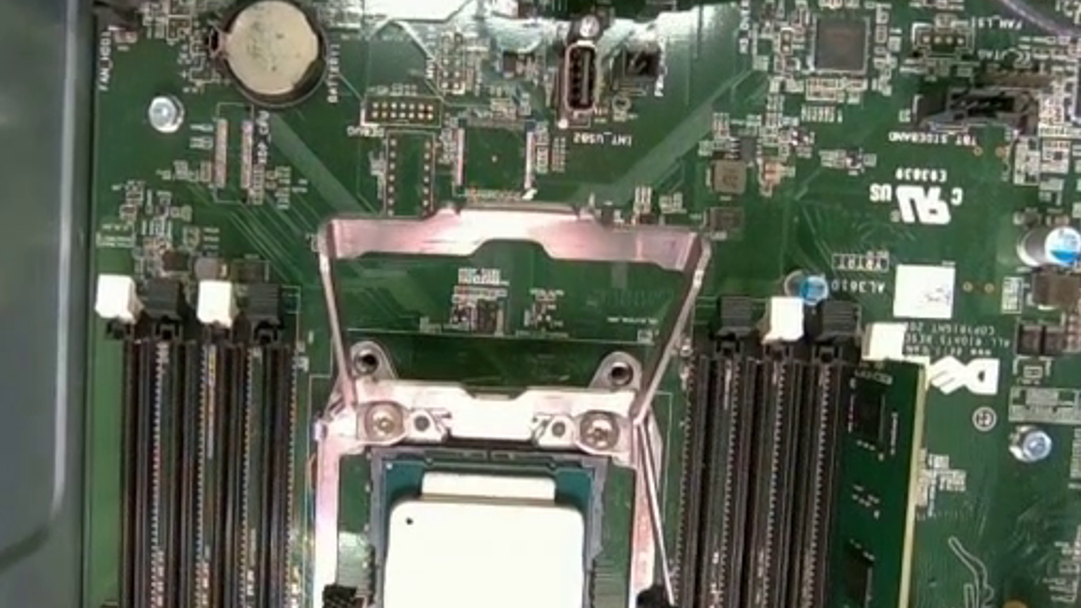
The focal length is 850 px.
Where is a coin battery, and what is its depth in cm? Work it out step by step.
Position in the image: (271, 48)
Edge pixels: (230, 8), (312, 89)
Span in pixels = sqrt((312 - 230)**2 + (89 - 8)**2) = 115 px
Physical span ~ 2.4 cm
Distance from the camera = focal length * physical span / span in pixels = 850 * 2.4 / 115 = 17.7 cm
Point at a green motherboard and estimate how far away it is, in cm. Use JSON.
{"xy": [802, 126], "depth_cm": 18.5}
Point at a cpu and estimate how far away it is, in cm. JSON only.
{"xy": [487, 600], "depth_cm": 18.3}
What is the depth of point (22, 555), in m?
0.168
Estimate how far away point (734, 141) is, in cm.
18.5
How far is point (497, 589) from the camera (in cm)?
18.3
